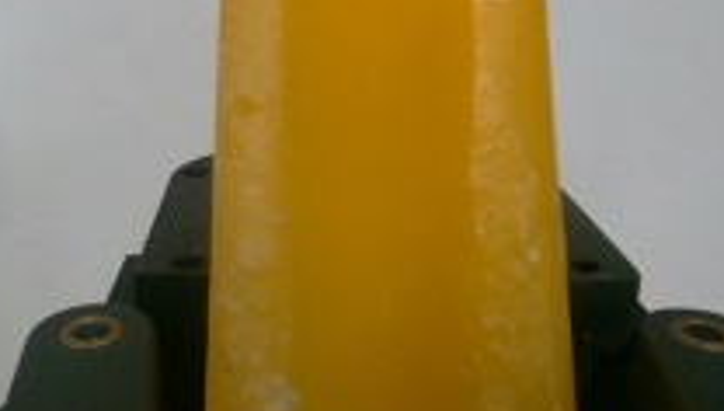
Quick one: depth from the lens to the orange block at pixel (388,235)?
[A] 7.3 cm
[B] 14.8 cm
[A] 7.3 cm
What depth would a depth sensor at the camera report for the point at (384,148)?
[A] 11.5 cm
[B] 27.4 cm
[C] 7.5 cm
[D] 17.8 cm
[C] 7.5 cm
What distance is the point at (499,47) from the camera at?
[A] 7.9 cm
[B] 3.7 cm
[A] 7.9 cm
